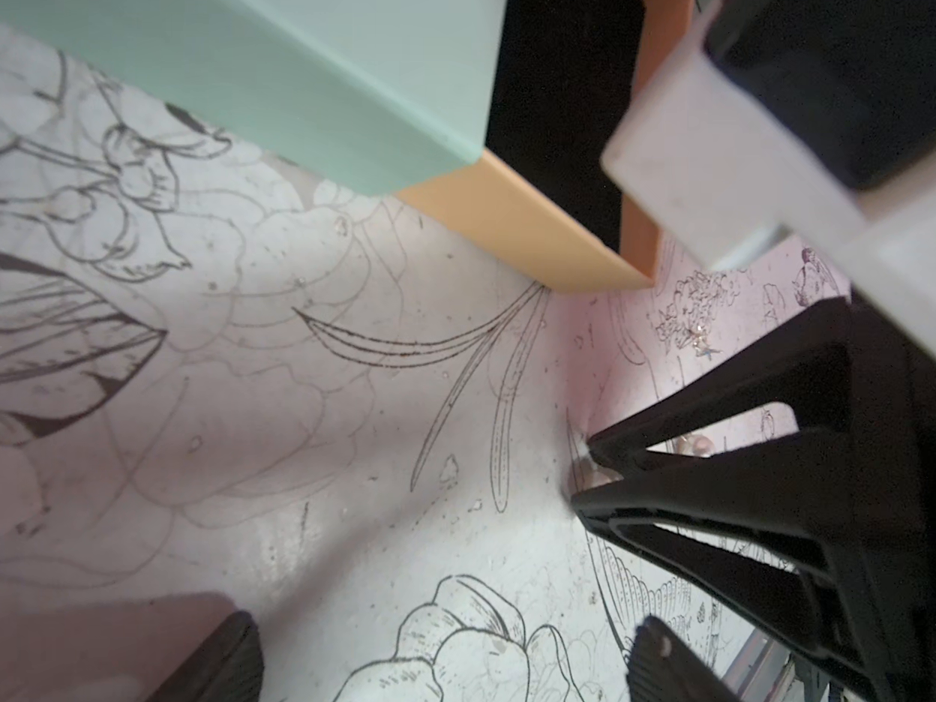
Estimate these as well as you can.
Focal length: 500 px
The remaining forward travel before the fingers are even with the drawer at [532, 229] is 2.1 in.
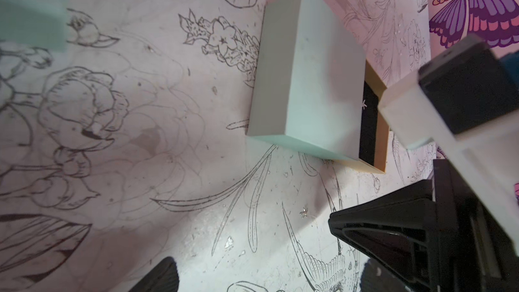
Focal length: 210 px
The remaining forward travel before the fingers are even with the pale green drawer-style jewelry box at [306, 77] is 3.0 in.
